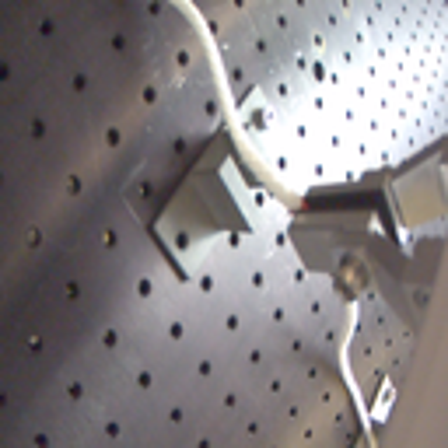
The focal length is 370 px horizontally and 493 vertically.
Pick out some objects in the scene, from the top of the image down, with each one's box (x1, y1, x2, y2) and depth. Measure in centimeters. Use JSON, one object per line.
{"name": "gray metal bracket", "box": [154, 88, 280, 280], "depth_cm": 17.6}
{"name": "small metal plate", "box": [371, 374, 396, 424], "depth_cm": 29.7}

